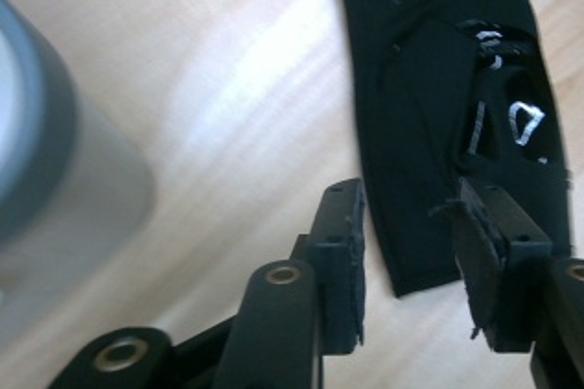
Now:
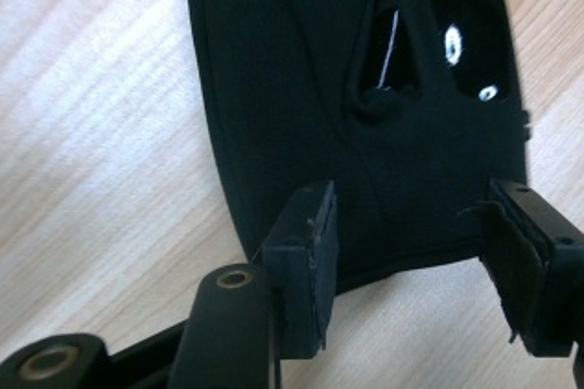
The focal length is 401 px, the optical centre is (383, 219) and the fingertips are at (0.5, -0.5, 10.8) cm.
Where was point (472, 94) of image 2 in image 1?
[532, 159]
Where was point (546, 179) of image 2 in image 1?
out of view
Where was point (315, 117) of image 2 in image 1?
[430, 173]
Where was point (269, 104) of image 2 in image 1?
[402, 166]
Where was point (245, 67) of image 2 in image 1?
[388, 142]
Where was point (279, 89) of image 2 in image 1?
[408, 156]
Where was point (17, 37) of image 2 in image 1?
[246, 118]
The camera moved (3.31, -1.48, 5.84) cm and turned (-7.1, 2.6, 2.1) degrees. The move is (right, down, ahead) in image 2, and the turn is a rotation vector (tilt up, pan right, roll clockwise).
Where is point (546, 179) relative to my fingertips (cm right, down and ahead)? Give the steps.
Match in image 1: out of view, so can't triangulate
Depth by eye ~ 14.9 cm
Right of the camera = (x - centre x) * depth / focal length = (546 - 383) * 14.9 / 401 = 6.1 cm
Down from the camera = (y - centre y) * depth / focal length = (179 - 219) * 14.9 / 401 = -1.5 cm
From the fingertips = (right, down, depth) - fingertips = (6.1, -1.5, 14.9) - (0.5, -0.5, 10.8) = (5.6, -1.0, 4.1) cm
Between the fingers? no
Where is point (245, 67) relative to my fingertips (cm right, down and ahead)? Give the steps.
Match in image 1: (388, 142)
Lens distortion: small
Corrected for the turn = (388, 142) rotated by (7.1, -2.6, -2.1) degrees = (366, 89)
Disparity in x = 366 - 245 = 121 px
Pixels from centre = 366 - 383 = -17 px
Depth = (focal length * move right - pixels from centre * move ahead) / disparity = (401 * 3.31 - (-17) * 5.84) / 121 = (1327.31 - (-99.28)) / 121 = 1426.59 / 121 = 11.8 cm
Right of the camera = (x - centre x) * depth / focal length = (245 - 383) * 11.8 / 401 = -4.1 cm
Down from the camera = (y - centre y) * depth / focal length = (67 - 219) * 11.8 / 401 = -4.5 cm
From the fingertips = (right, down, depth) - fingertips = (-4.1, -4.5, 11.8) - (0.5, -0.5, 10.8) = (-4.6, -4.0, 1.0) cm
Between the fingers? no
